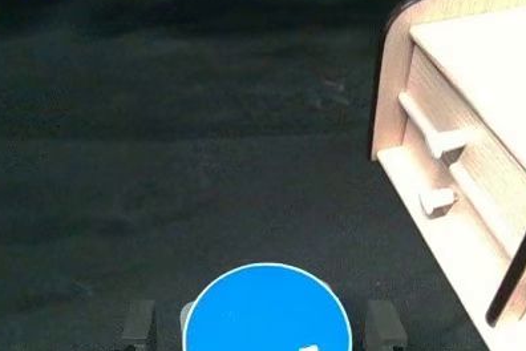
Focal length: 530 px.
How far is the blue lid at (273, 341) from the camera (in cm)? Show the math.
Physical size ~ 5.3 cm
Endpoints: (183, 341), (351, 341)
Size in pixels = 351 - 183 = 168 px
Distance = focal length * physical size / size in pixels = 530 * 5.3 / 168 = 16.7 cm
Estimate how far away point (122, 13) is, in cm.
43.5
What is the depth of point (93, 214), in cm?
28.1
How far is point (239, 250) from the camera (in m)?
0.257
